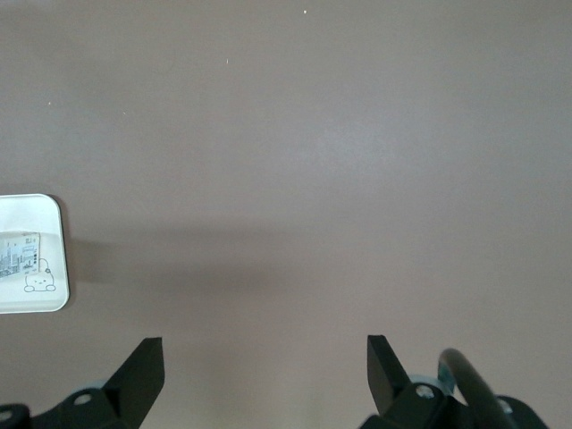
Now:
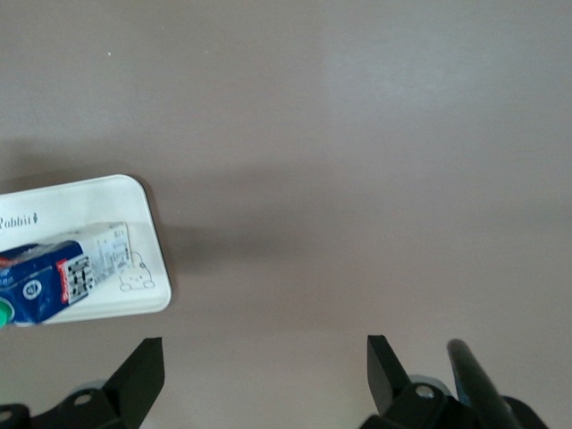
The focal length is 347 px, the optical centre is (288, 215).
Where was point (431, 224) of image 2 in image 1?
[279, 259]
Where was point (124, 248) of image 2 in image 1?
[33, 254]
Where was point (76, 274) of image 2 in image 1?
out of view
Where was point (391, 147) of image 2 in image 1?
[252, 198]
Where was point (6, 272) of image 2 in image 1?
out of view
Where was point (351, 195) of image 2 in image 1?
[221, 231]
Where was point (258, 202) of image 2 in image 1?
[150, 228]
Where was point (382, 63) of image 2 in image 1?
[249, 138]
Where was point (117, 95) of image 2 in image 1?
[50, 133]
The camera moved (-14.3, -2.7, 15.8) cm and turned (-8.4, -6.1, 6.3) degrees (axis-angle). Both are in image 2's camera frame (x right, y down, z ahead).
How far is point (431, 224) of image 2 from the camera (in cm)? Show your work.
Same point in image 1: (279, 259)
Lens distortion: small
Without the rotation = (279, 259) rotated by (8.4, 6.1, -6.3) degrees = (318, 207)
Shift in x = 318 − 431 = -113 px
Pixels from centre = 318 − 288 = 30 px
Depth = (focal length × move right − pixels from centre × move ahead) ÷ shift = (347 × (-14.3) − 30 × 15.8) ÷ (-113) = (-4962.1 − 474) ÷ (-113) = -5436.1 ÷ (-113) = 48.1 cm
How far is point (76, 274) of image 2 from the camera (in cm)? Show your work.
Same point in image 1: out of view, so can't triangulate
Depth by eye ≈ 40.6 cm
